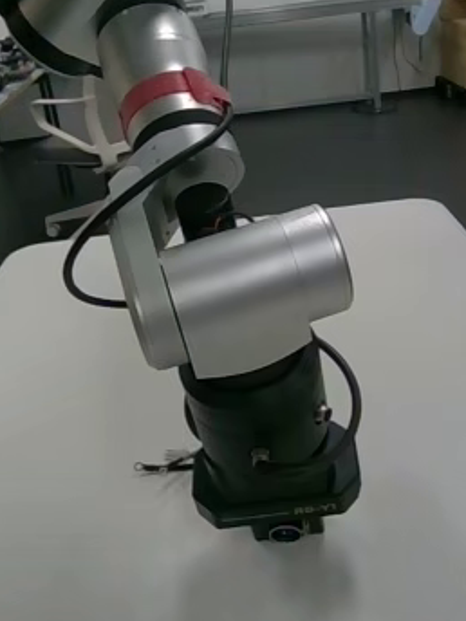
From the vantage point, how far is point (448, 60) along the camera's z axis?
178.68 inches

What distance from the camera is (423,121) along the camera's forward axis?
14.341 feet

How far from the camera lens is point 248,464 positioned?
1.499 feet

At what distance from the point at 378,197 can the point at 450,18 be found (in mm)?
1925

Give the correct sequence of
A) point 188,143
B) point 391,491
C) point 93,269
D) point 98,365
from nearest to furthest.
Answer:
point 188,143 < point 391,491 < point 98,365 < point 93,269

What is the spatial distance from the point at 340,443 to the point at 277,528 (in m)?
0.092

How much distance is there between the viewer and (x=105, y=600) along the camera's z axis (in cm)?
53.2

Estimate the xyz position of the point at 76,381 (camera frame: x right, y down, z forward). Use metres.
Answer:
(-0.170, 0.076, 0.807)

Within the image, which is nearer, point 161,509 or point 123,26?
point 123,26

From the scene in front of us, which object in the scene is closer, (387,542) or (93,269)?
(387,542)

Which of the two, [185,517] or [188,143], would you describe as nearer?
[188,143]

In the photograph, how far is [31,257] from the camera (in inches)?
46.76

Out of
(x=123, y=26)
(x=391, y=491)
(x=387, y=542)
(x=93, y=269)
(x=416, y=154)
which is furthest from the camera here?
(x=416, y=154)

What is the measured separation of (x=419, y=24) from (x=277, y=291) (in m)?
4.573

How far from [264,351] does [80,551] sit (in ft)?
0.925

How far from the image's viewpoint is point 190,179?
1.314 ft

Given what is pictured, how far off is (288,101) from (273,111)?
13.2 centimetres

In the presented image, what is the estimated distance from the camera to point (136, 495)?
62.7 cm

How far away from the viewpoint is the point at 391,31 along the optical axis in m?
4.605

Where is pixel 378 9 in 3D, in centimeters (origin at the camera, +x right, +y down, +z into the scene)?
(94.2, -195.7, 438.2)

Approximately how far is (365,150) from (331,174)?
429 millimetres

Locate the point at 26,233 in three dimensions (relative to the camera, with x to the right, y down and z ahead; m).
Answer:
(-0.960, -0.366, 3.370)

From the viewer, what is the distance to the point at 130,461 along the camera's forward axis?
66.9cm
